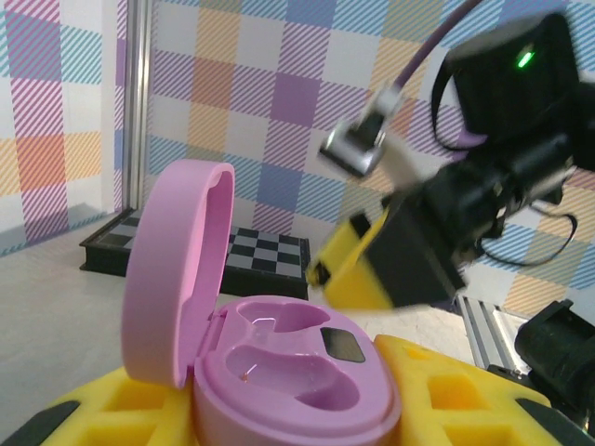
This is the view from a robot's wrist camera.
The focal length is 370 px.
- What is the depth value of the spot at (423, 118) (cm)? Just the number.
= 65
- In terms of distance to the camera, which is greater: the spot at (37, 386) or the spot at (133, 43)?
= spot at (133, 43)
- What's the depth to the spot at (371, 230) (cm)? Just the number.
= 21
